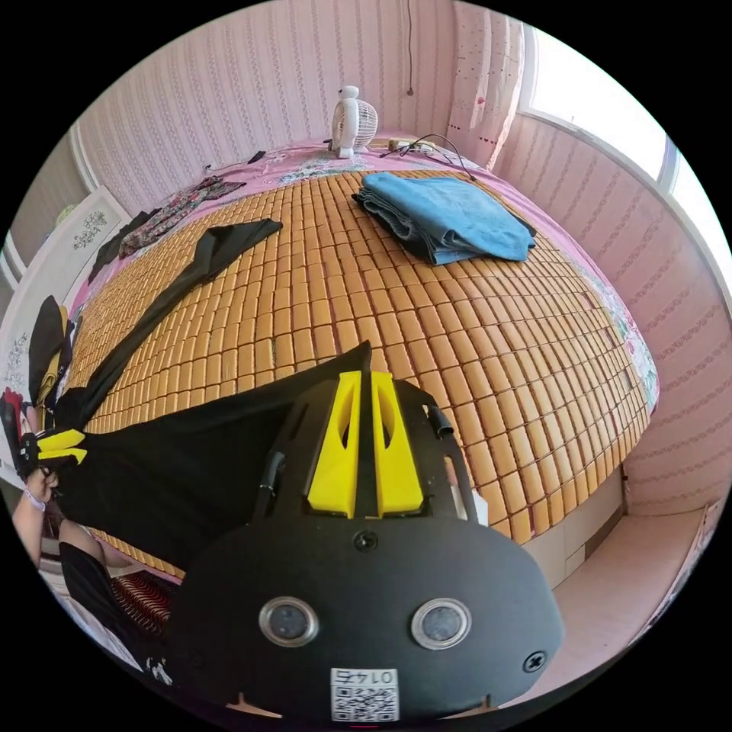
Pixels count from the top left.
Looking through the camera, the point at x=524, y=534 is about 5 in away.
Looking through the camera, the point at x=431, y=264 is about 10 in away.
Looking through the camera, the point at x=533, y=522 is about 5 in away.
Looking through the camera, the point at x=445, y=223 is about 8 in away.
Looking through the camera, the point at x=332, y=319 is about 8 in away.
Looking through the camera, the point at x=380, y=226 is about 11 in away.
